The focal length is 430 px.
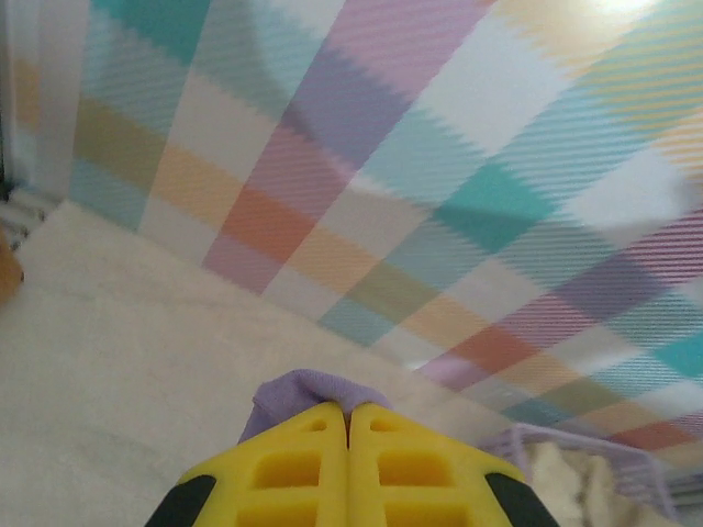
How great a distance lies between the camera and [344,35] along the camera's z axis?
331 mm

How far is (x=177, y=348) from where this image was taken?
49.2 cm

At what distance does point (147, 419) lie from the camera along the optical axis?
438 millimetres

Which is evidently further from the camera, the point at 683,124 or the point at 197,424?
the point at 197,424

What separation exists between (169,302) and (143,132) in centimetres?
19.8

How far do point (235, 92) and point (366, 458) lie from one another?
0.378 metres

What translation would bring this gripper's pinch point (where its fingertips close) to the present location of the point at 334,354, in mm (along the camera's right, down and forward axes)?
(-16, 89, 509)

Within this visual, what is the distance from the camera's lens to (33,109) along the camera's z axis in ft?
1.420

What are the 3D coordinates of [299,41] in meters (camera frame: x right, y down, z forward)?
(-0.036, -0.177, 0.340)

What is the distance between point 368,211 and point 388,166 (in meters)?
0.060

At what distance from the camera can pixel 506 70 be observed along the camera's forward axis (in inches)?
12.92

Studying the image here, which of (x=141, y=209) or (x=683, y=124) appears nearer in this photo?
(x=683, y=124)

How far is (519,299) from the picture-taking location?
51.1cm

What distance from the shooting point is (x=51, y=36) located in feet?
1.226

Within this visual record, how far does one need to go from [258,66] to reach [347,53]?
0.078 meters

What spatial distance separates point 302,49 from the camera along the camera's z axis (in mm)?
344

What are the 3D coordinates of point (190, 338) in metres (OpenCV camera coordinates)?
(-0.182, 0.087, 0.506)

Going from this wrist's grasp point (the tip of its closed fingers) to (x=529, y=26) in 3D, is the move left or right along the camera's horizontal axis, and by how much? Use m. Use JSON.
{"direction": "right", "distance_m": 0.131}

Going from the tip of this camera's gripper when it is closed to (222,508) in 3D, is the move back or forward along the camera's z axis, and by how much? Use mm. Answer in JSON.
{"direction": "back", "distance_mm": 37}

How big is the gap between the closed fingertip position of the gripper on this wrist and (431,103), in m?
0.323

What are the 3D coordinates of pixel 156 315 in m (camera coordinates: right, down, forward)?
(-0.219, 0.059, 0.499)

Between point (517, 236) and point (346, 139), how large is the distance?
0.661ft

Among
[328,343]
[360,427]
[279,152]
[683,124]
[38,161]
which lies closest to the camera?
[360,427]

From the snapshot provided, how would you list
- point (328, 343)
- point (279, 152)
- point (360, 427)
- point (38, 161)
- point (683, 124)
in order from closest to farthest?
1. point (360, 427)
2. point (683, 124)
3. point (279, 152)
4. point (38, 161)
5. point (328, 343)

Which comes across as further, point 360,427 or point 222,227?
point 222,227

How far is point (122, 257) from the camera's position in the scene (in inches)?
20.24

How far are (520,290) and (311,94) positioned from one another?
319 mm
